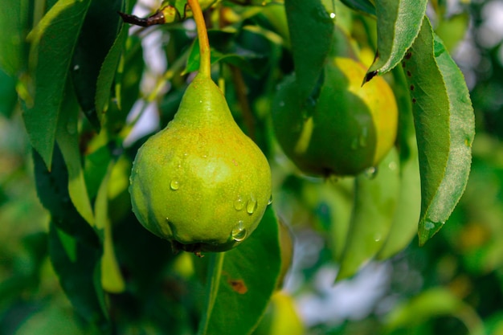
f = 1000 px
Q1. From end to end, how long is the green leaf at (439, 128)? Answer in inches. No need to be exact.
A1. Based on the photo, the length of the green leaf at (439, 128) is estimated at 4 inches.

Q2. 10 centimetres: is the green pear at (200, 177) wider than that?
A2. no

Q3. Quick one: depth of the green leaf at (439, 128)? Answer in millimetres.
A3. The green leaf at (439, 128) is at a depth of 458 millimetres.

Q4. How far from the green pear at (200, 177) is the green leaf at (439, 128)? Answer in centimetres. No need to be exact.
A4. From the green leaf at (439, 128) to the green pear at (200, 177) it is 11 centimetres.

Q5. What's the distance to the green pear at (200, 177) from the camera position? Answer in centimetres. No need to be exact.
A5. The green pear at (200, 177) is at a depth of 45 centimetres.

